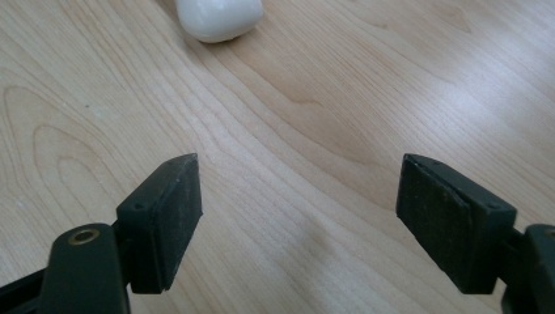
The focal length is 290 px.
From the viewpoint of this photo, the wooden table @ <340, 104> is 17.7 centimetres away.
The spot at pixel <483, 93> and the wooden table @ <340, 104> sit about 11.2 centimetres from each other.
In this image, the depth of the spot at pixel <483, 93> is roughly 20.2 centimetres.
